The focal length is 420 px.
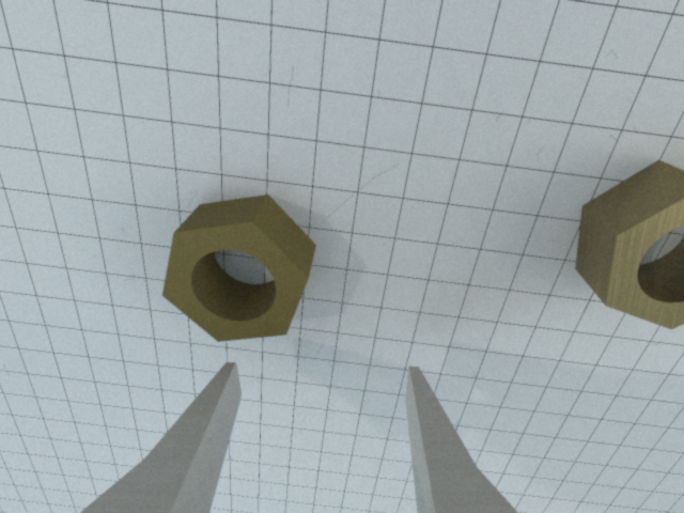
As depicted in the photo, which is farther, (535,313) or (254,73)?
(535,313)

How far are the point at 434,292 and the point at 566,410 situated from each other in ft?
0.263

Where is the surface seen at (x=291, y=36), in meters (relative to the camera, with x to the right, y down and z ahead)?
(-0.013, -0.056, 0.107)

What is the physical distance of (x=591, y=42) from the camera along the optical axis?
0.104 meters

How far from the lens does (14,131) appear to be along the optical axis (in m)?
0.123

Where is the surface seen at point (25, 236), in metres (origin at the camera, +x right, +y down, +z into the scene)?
(-0.106, -0.007, 0.141)

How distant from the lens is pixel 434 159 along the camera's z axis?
0.120 metres

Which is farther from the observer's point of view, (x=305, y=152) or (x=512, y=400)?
(x=512, y=400)

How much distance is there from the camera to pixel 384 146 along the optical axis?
11.9 cm

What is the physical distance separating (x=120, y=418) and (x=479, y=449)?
15.7 centimetres

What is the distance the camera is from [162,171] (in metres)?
0.127

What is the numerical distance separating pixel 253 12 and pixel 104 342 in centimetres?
13.0

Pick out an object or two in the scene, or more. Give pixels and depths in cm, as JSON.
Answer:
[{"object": "nut", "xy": [229, 295], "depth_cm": 13.6}]

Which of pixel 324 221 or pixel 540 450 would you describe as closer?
pixel 324 221

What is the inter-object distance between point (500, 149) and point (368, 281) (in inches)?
2.28

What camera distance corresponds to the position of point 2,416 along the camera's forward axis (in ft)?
0.615

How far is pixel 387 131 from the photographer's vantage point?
117 millimetres

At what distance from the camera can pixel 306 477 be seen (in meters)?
0.197
